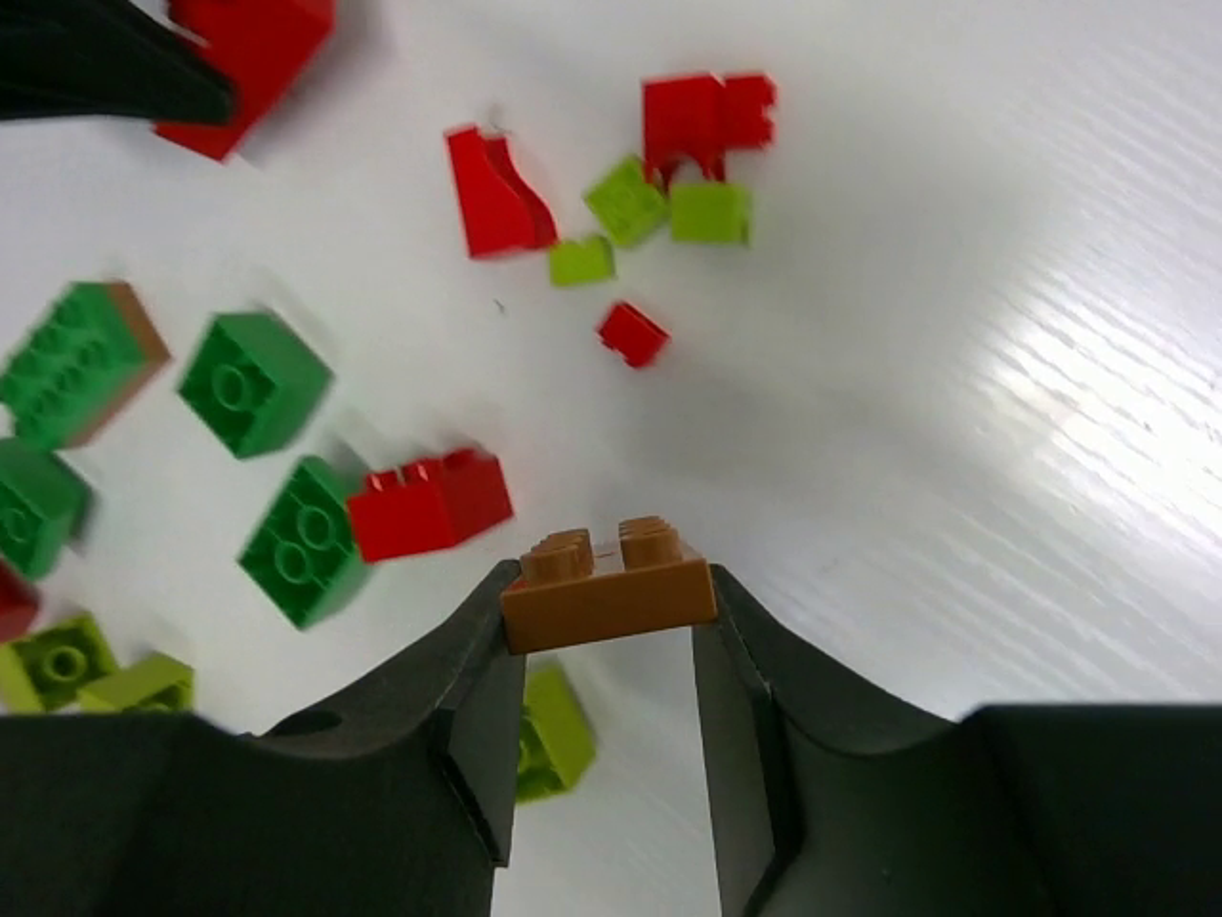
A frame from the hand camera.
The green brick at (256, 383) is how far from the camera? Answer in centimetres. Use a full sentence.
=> The green brick at (256, 383) sits 22.1cm from the camera.
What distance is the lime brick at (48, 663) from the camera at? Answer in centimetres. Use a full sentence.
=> The lime brick at (48, 663) sits 28.4cm from the camera.
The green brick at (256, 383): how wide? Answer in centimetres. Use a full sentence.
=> The real width of the green brick at (256, 383) is roughly 3.8cm.
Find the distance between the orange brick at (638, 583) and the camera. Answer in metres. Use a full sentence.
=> The orange brick at (638, 583) lies at roughly 0.114m from the camera.
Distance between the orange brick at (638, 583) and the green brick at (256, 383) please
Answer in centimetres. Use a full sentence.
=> The distance of the orange brick at (638, 583) from the green brick at (256, 383) is about 15.9cm.
